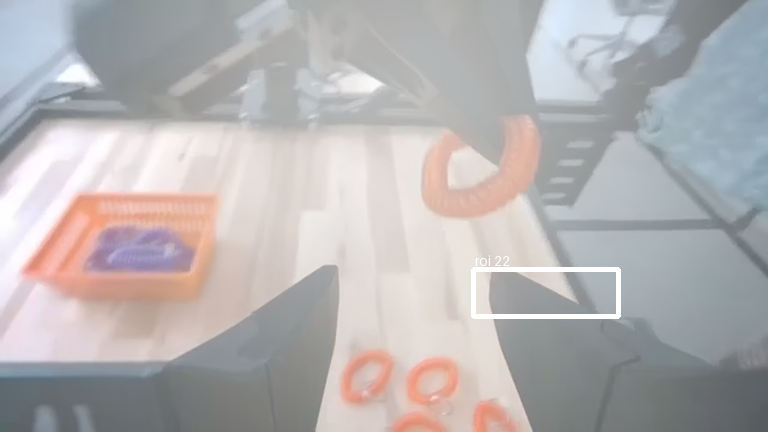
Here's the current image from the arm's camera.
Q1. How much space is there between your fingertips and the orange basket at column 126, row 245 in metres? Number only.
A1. 0.405

